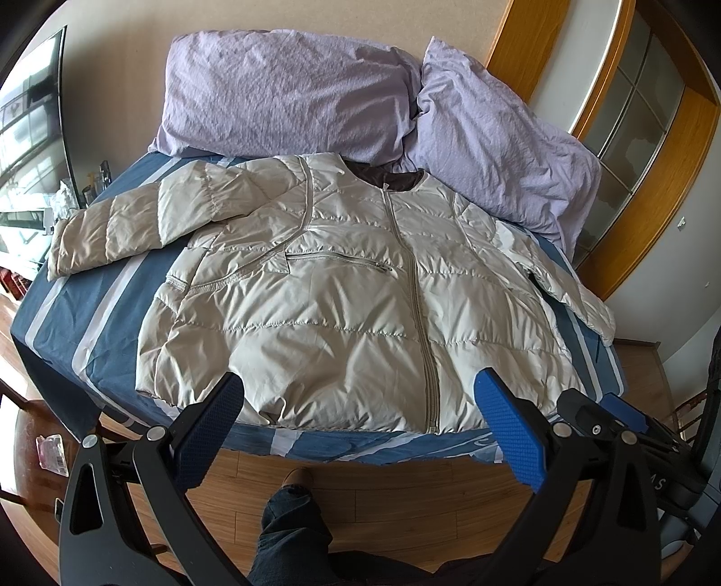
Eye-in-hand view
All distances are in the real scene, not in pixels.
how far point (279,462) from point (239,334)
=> 31.1 inches
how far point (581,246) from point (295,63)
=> 68.6 inches
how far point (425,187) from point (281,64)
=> 16.2 inches
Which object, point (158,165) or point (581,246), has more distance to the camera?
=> Point (581,246)
